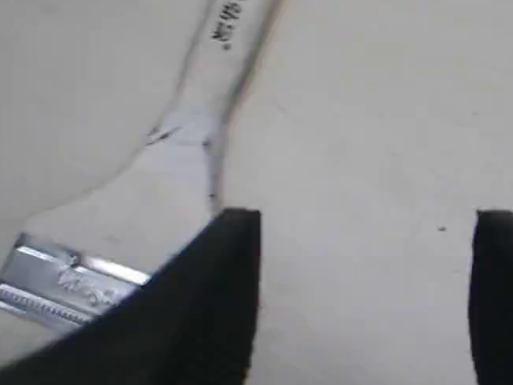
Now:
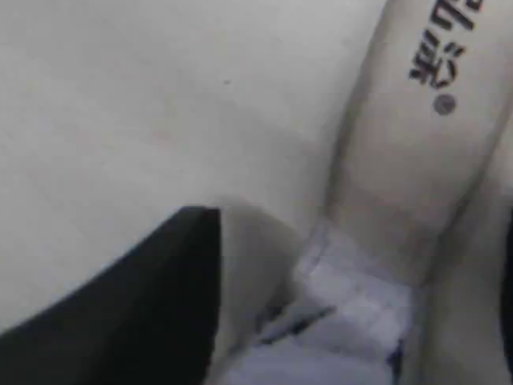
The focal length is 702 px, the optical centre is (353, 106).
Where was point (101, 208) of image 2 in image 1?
[84, 115]
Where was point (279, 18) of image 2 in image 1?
[171, 34]
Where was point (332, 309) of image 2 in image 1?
[187, 132]
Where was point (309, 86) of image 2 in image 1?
[183, 59]
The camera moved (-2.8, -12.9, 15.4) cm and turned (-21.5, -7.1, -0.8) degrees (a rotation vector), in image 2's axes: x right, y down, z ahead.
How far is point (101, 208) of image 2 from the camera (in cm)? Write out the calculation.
Same point in image 1: (84, 115)
Lens distortion: small
Corrected for the turn = (84, 115) rotated by (21.5, 7.1, 0.8) degrees = (168, -159)
Disparity in y = -159 - 208 = -367 px
Pixels from centre = -159 - 106 = -265 px
Depth = (focal length × move down - pixels from centre × move ahead) / disparity = (702 × (-12.9) - (-265) × 15.4) / (-367) = (-9055.8 - (-4081)) / (-367) = -4974.8 / (-367) = 13.6 cm
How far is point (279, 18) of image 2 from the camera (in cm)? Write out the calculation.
Same point in image 1: (171, 34)
Lens distortion: small
Corrected for the turn = (171, 34) rotated by (21.5, 7.1, 0.8) degrees = (250, -254)
Disparity in y = -254 - 18 = -272 px
Pixels from centre = -254 - 106 = -360 px
Depth = (focal length × move down - pixels from centre × move ahead) / disparity = (702 × (-12.9) - (-360) × 15.4) / (-272) = (-9055.8 - (-5544)) / (-272) = -3511.8 / (-272) = 12.9 cm
